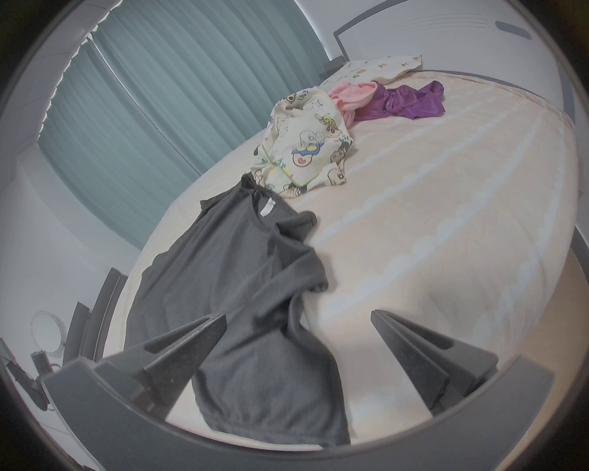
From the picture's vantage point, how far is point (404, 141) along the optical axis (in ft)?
0.654

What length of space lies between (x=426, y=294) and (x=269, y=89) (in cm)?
173.4

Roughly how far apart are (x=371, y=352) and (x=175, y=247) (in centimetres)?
47.4

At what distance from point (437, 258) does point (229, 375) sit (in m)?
0.201

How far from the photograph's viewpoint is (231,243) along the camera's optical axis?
0.236m

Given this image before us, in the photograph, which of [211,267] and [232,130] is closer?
[211,267]

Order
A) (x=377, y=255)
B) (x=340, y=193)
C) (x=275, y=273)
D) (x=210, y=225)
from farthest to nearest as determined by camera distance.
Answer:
(x=210, y=225)
(x=340, y=193)
(x=275, y=273)
(x=377, y=255)

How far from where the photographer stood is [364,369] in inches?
3.21

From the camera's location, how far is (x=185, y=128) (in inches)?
44.57

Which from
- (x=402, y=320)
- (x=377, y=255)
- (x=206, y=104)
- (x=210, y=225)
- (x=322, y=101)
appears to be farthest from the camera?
(x=206, y=104)

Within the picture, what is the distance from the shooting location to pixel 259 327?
127 mm

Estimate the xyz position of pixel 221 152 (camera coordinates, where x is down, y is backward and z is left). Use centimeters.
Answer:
(-82.6, -139.2, 72.6)

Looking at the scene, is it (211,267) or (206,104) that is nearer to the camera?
(211,267)

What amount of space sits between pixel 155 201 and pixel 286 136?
208.1cm

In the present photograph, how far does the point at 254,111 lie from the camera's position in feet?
4.000

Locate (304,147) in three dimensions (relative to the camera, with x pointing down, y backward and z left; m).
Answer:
(-0.135, -0.223, -0.015)

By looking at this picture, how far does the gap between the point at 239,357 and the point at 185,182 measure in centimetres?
190.2

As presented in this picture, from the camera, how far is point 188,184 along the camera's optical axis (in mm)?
1503

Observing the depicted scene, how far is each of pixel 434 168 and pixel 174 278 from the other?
0.472 metres

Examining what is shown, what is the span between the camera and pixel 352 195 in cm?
18.6

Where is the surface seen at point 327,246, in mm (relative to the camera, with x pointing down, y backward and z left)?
(11, -160, -34)

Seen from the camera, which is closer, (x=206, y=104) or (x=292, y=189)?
(x=292, y=189)

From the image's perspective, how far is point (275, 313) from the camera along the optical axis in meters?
0.130
